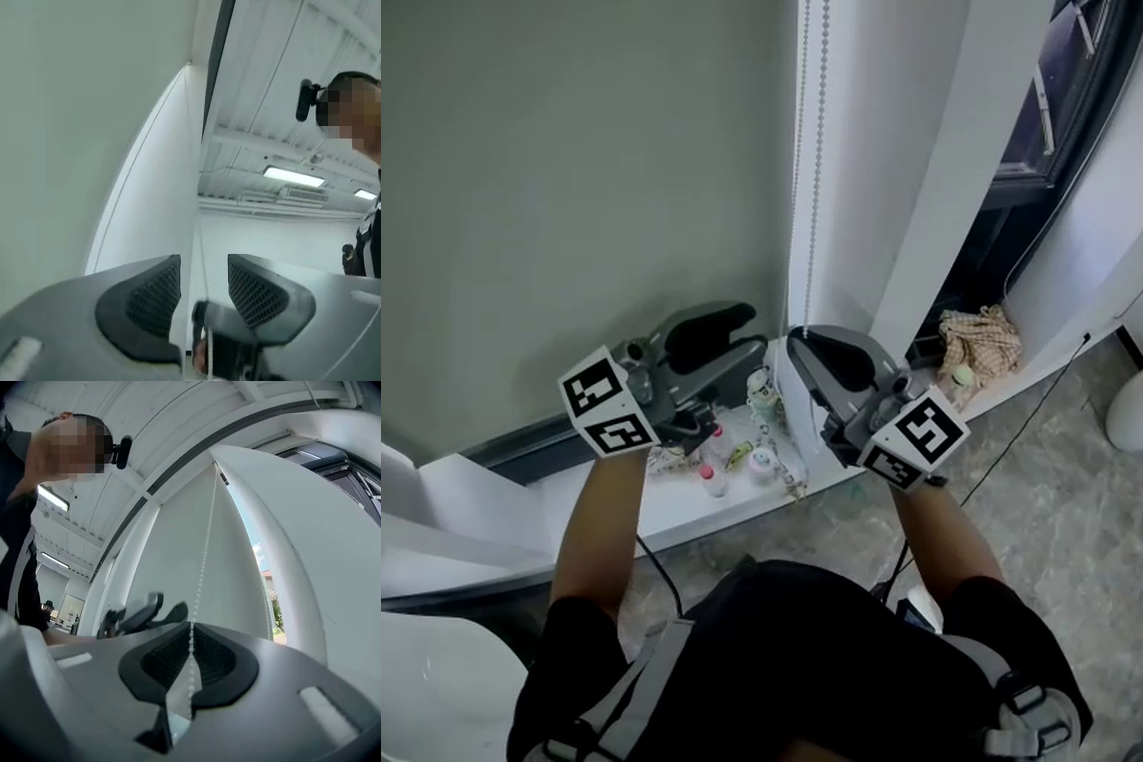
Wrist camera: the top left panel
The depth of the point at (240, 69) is 1.09 metres.
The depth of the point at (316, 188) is 2.31 metres.
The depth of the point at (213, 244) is 2.66 metres.
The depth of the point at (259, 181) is 2.43 metres.
